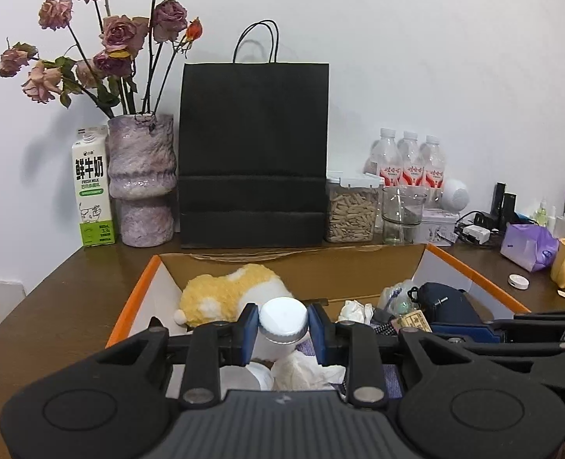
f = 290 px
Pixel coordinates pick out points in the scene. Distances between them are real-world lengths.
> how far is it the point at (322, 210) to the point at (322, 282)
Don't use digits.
Two hundred two millimetres.
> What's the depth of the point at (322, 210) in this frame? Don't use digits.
Five hundred seven millimetres.
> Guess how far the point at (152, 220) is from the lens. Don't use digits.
Four hundred eighty-seven millimetres.
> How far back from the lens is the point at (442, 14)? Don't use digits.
Five hundred four millimetres.
